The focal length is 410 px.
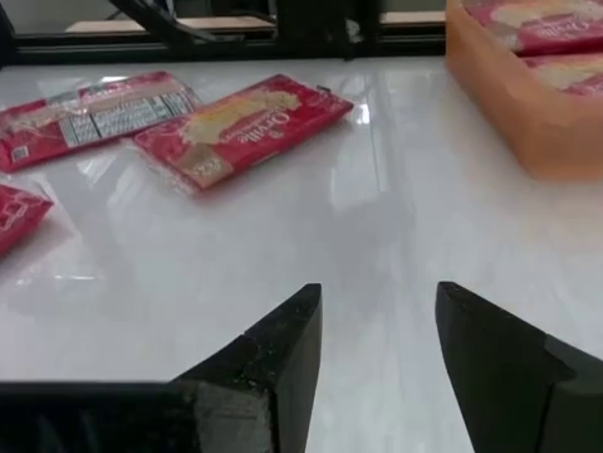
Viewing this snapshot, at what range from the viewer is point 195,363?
20.2 centimetres

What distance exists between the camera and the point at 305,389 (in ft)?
0.267

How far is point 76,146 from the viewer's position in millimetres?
345

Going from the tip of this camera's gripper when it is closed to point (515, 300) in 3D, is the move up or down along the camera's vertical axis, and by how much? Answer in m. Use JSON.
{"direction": "down", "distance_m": 0.021}

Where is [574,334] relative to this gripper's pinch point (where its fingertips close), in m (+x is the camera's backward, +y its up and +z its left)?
(-0.084, -0.035, -0.118)

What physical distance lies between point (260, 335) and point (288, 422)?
0.015m

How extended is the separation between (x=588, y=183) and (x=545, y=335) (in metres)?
0.266

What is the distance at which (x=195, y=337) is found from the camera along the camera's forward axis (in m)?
0.212

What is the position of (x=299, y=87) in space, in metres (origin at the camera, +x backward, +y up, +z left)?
(-0.386, 0.131, 0.001)

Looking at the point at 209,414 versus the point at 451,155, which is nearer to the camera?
the point at 209,414

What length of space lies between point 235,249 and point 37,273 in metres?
0.118

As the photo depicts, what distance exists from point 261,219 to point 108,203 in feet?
0.372

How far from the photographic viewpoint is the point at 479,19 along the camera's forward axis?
36.2cm

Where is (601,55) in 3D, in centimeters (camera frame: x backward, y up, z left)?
(-32.8, 14.9, -26.1)

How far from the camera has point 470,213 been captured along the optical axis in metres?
0.262

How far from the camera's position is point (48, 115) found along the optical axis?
1.219ft

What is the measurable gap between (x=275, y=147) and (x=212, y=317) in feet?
0.482

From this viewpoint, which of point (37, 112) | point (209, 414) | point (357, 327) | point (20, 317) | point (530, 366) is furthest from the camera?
point (37, 112)

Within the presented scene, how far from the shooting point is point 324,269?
238mm

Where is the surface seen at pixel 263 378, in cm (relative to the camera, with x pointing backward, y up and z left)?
(-5.9, -2.2, 0.5)

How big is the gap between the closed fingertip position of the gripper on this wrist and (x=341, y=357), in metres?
0.099

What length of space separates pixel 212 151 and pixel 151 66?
0.245 metres

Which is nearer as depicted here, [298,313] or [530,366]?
[530,366]

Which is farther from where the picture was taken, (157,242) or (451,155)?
(451,155)

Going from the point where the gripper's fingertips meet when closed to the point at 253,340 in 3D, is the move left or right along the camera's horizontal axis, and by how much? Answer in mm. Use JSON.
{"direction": "left", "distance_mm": 29}

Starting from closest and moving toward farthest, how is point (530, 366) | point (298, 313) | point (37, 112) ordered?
point (530, 366) → point (298, 313) → point (37, 112)

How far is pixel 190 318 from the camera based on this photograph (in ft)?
0.725
